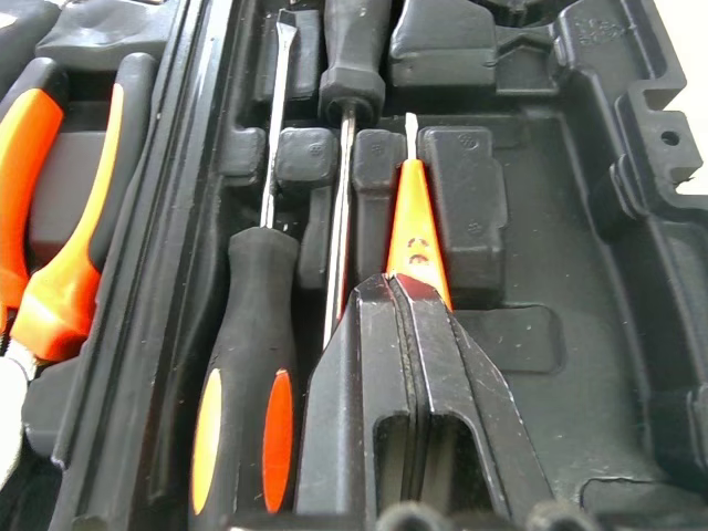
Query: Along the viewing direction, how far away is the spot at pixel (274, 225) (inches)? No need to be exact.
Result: The depth is 5 in.
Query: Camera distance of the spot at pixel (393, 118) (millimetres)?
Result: 152 mm or so.
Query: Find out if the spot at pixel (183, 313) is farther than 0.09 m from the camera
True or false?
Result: True
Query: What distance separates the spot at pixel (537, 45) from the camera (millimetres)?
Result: Its depth is about 148 mm.
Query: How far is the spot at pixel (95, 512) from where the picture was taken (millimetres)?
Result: Looks like 90 mm.
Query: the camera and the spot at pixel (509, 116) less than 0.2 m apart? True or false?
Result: True
